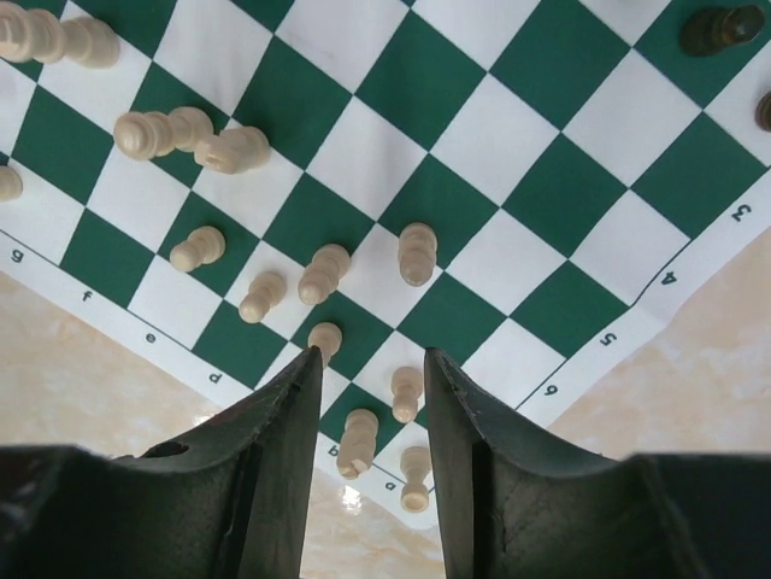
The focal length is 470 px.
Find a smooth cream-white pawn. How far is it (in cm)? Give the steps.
Location: (357, 443)
Opposite edges: (340, 440), (374, 448)
Apparent span = √((374 - 340)² + (448 - 440)²) = 35 px
Physical span ≈ 1.7 cm
Distance from the camera = focal length · physical span / apparent span = 470 · 1.7 / 35 = 22.8 cm
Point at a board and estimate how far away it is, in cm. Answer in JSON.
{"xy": [582, 163], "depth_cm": 18.9}
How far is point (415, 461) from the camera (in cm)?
24.5
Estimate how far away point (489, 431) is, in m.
0.083
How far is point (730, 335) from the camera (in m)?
0.213
